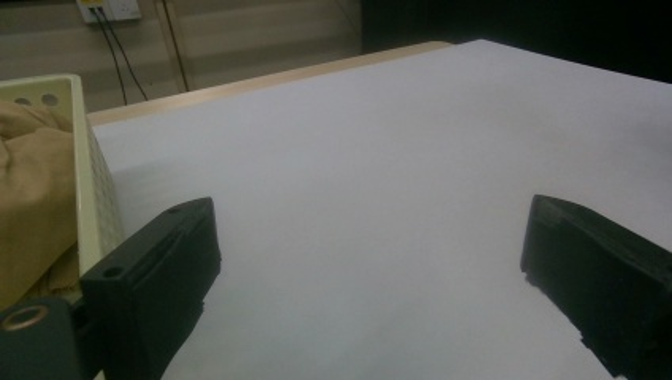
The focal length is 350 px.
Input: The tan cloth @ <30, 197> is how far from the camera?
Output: Depth: 15.7 centimetres.
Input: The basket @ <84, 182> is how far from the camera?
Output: Depth: 14.0 centimetres.
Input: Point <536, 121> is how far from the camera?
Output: Depth: 36.9 centimetres.
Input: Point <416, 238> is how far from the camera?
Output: Depth: 22.8 centimetres.
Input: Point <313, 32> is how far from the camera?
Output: Depth: 162.8 centimetres.
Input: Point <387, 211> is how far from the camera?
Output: Depth: 25.0 centimetres.
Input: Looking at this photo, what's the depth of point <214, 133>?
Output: Approximately 34.2 centimetres.
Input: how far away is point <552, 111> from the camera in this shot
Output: The camera is 38.8 centimetres from point <552, 111>.
